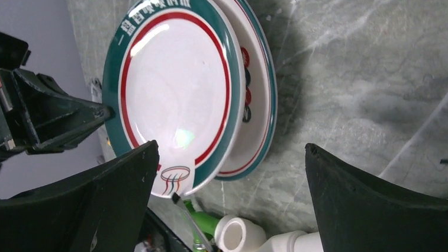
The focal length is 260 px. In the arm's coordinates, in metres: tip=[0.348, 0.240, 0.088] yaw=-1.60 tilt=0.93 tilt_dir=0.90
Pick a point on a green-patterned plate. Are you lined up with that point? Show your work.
Green-patterned plate: at (173, 75)
Where the gripper would land if lowered vertically: (304, 115)
Gap right in the image ≈ -0.132 m
Gap up in the image ≈ 0.013 m
Image right, in the arm's axes = (cos(yaw), sin(yaw)) = (cos(-1.60), sin(-1.60)) = (-0.029, -1.000)
Image up, in the arm's axes = (-sin(yaw), cos(yaw)) = (1.000, -0.029)
Move = gap right × image right + gap up × image up = -0.132 × (-0.029, -1.000) + 0.013 × (1.000, -0.029) = (0.017, 0.132) m
Target = tip + move = (0.348, 0.240) + (0.017, 0.132) = (0.365, 0.372) m
Distance to move = √(0.017² + 0.132²) = 0.133 m
Lined up (within 0.02 m)? 0.133 ≥ 0.02, so no
